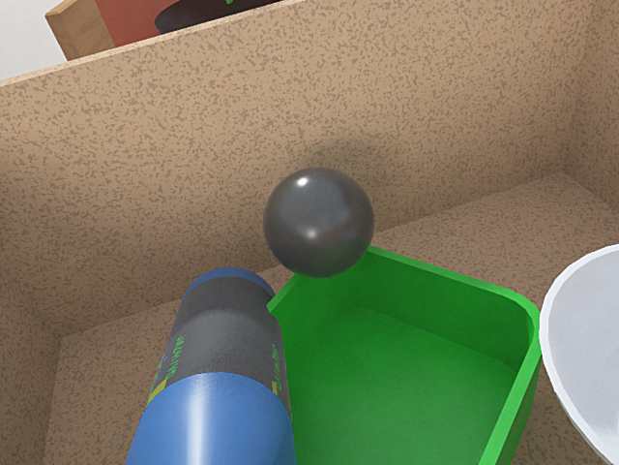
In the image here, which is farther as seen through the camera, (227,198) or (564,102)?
(564,102)

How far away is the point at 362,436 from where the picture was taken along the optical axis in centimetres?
24.5

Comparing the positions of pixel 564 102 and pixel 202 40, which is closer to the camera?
pixel 202 40

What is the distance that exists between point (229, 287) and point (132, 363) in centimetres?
10.5

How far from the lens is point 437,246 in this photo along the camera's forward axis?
13.31 inches

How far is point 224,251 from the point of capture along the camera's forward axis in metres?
0.332

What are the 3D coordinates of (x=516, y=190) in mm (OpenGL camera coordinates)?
(153, 31, -366)

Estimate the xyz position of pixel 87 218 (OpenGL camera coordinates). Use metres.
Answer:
(-0.130, 0.008, -0.291)

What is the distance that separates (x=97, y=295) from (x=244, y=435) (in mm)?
210

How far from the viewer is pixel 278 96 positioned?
0.277 metres

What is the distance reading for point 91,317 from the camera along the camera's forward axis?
335 mm

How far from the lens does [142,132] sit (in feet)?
0.882

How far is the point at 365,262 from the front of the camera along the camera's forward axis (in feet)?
0.909

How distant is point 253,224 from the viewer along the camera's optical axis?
0.325 meters

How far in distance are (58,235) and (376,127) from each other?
0.202 meters

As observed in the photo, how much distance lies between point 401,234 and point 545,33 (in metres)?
0.153

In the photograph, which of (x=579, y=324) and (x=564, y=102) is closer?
(x=579, y=324)
